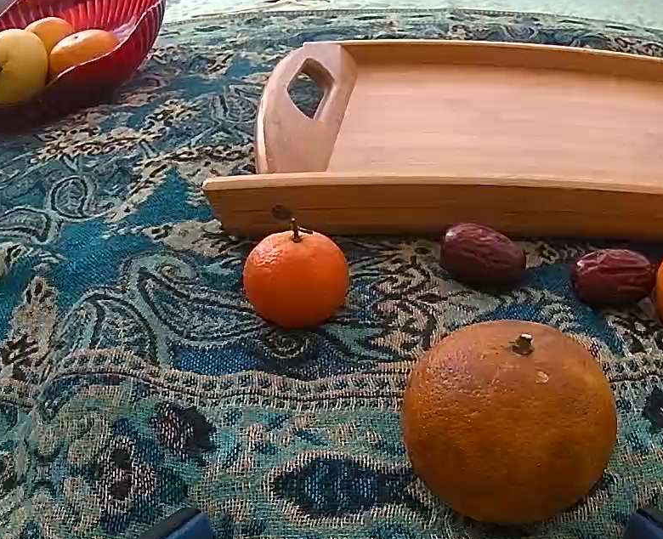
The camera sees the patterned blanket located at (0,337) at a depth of 0.227 meters.
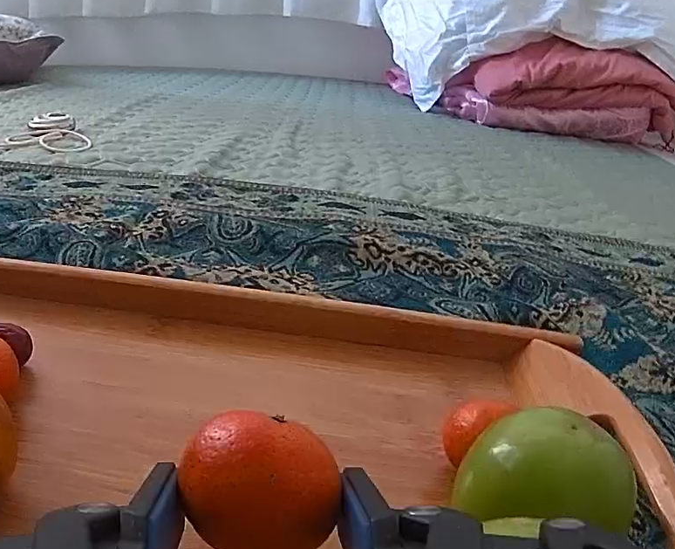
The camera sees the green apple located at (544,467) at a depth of 0.168 meters.
